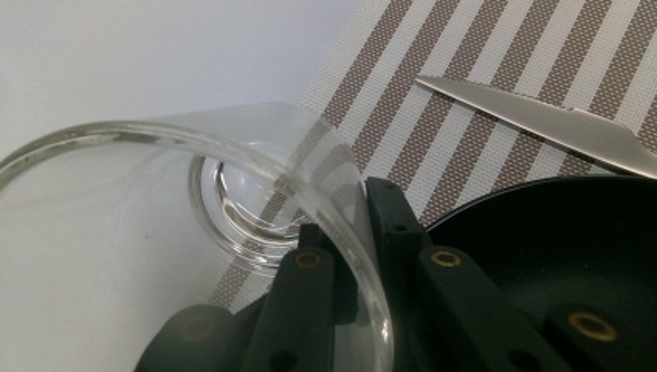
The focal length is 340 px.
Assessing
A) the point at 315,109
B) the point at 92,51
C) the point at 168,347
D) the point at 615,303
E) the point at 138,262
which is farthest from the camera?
the point at 92,51

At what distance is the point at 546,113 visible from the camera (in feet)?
0.531

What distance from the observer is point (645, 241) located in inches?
5.12

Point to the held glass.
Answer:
[233, 192]

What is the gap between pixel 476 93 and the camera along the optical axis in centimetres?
16.8

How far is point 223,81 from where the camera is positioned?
7.50 inches

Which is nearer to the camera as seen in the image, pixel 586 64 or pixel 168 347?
pixel 168 347

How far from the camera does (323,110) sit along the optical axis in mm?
178

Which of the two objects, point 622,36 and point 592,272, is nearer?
point 592,272

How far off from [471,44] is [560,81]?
0.047m

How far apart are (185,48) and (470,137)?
0.553 feet

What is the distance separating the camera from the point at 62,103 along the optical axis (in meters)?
0.202

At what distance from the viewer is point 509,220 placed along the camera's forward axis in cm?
13.4

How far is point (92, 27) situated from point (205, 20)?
0.252ft

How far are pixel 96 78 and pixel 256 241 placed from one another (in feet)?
0.488

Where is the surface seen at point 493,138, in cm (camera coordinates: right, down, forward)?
(8.1, -2.3, 16.3)

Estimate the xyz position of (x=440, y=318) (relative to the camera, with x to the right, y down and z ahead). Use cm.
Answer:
(2.0, 2.4, 6.0)

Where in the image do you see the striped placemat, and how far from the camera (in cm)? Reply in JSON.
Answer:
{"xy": [465, 62], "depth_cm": 17.4}

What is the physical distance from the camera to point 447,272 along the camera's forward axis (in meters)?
0.067
